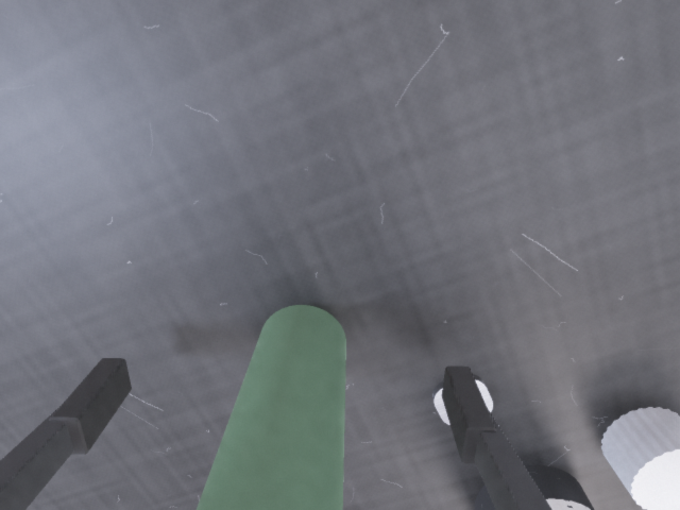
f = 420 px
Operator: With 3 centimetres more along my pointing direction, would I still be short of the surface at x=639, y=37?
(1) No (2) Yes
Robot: 1
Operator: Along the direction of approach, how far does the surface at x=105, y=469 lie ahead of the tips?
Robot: 1.9 centimetres.
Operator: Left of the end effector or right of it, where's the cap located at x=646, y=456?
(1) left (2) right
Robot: 2
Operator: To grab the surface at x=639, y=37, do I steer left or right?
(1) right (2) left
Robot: 1
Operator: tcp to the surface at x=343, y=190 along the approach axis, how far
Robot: 1.8 centimetres.
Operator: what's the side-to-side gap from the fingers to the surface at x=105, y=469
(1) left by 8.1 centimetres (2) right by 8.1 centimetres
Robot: 1
